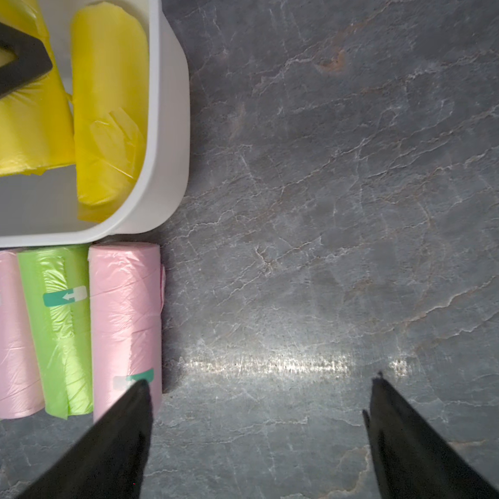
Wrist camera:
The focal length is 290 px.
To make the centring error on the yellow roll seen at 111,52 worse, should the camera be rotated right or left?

Right.

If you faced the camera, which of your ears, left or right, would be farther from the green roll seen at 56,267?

Left.

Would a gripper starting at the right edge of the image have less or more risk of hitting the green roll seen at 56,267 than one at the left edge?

Less.

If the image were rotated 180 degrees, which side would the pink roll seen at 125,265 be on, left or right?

Right.

